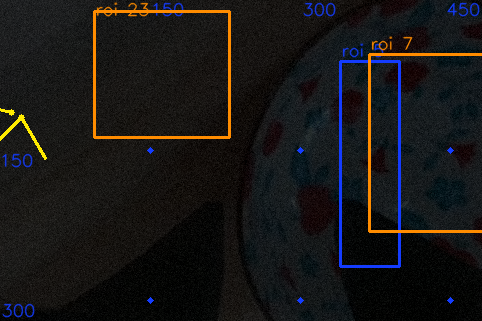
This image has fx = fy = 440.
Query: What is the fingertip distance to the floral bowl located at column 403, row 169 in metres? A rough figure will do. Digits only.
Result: 0.08
